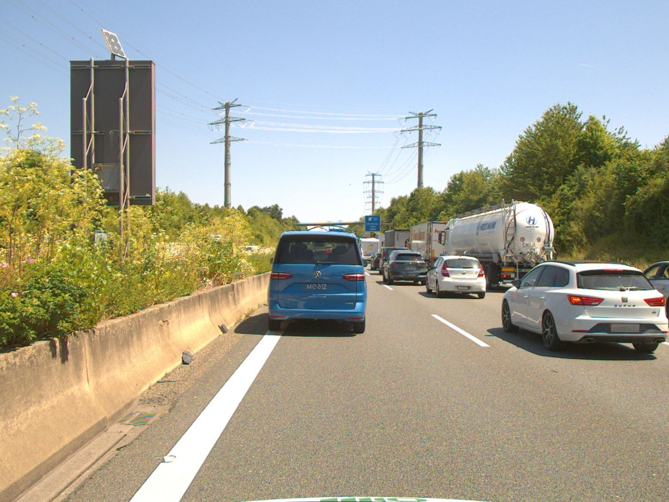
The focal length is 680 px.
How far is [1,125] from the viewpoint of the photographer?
17.5 feet

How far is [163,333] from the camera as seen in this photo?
8.69m

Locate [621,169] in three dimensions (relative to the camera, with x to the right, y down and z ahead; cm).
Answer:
(2017, -545, 4731)

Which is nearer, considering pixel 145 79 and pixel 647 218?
pixel 145 79

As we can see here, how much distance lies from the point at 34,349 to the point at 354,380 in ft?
13.4

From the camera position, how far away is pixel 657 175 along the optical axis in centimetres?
4196

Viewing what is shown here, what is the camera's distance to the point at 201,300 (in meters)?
11.3

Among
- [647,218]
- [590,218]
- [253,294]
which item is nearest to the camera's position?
[253,294]

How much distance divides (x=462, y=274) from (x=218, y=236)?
1062 centimetres

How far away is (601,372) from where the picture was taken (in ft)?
29.6

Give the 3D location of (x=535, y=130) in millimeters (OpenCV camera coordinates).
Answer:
(21793, -12415, 72906)

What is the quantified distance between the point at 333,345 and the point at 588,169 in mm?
54761

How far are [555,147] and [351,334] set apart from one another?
185 ft

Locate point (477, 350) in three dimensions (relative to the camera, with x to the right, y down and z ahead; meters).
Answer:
(2.29, 1.51, 10.81)

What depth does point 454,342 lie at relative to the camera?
11.8 m

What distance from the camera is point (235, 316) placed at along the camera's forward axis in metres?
14.1

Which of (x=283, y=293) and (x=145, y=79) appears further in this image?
(x=283, y=293)

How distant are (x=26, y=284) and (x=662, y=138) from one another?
4541 cm

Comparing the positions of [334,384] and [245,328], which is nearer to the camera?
[334,384]

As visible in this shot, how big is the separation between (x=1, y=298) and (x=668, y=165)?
44724 millimetres

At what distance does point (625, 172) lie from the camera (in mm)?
47277

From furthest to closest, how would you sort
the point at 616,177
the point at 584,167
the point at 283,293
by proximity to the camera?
the point at 584,167
the point at 616,177
the point at 283,293

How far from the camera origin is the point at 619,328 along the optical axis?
10011 mm
